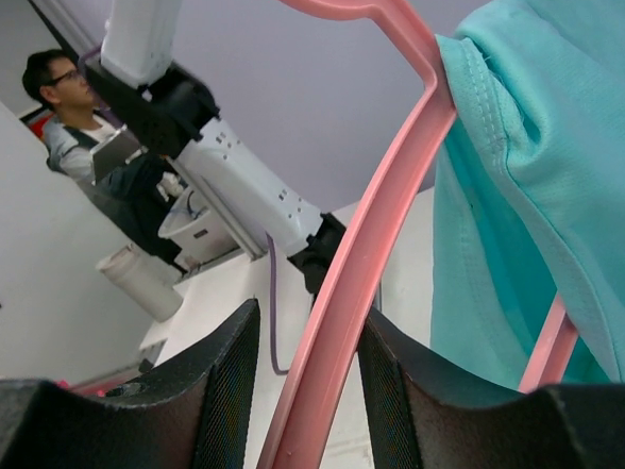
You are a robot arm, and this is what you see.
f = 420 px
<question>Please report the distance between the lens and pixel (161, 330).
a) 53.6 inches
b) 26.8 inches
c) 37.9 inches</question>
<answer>c</answer>
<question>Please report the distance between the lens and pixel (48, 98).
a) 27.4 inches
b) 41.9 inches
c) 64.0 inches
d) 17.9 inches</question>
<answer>c</answer>
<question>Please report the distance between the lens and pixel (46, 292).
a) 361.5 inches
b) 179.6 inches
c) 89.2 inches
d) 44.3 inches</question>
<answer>c</answer>
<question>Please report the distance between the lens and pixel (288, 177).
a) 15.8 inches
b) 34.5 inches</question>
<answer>b</answer>
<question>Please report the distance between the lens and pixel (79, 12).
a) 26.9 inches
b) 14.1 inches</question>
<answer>a</answer>
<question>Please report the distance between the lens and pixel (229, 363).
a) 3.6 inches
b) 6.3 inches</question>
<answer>a</answer>
